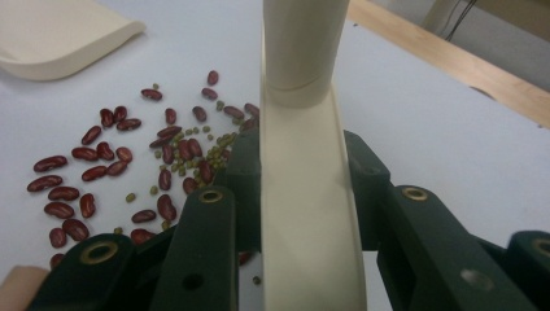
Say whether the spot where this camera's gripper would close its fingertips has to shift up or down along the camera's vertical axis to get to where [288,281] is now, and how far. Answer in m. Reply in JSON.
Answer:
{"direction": "down", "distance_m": 0.025}

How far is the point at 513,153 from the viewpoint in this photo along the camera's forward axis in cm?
23.5

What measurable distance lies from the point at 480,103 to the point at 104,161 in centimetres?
32.2

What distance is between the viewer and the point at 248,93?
230 millimetres

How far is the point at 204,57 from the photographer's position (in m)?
0.247

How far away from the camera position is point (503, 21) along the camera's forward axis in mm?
1089

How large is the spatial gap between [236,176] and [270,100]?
0.107ft

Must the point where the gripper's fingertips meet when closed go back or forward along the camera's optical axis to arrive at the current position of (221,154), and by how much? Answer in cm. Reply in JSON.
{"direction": "forward", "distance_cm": 8.0}

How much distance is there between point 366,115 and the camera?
23.5 cm

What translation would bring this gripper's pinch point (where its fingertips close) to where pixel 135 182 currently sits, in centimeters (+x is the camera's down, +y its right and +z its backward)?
(1.0, -9.5, -6.3)

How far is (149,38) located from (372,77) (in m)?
0.207

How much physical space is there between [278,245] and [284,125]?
0.039 m

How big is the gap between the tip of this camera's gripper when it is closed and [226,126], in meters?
0.109

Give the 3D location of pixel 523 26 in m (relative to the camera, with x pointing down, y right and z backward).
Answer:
(-0.486, 0.939, -1.059)

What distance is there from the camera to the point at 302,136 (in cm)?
9.1

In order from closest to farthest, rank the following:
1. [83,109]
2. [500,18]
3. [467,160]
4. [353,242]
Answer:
[353,242], [83,109], [467,160], [500,18]

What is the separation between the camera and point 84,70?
220 mm

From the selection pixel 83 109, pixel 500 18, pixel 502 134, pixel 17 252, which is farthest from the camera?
pixel 500 18

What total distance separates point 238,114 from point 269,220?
14.6cm

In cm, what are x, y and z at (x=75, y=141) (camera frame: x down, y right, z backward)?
(-0.9, -13.1, -18.5)

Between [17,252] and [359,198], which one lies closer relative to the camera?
[359,198]

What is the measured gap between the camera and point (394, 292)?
7.1 cm

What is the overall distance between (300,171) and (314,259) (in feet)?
0.084

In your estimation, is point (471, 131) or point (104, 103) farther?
point (471, 131)

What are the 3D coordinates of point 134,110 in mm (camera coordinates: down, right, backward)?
(-33, -102, -205)

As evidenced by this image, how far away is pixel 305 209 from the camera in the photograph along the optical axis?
79 millimetres

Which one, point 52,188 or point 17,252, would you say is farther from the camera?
point 52,188
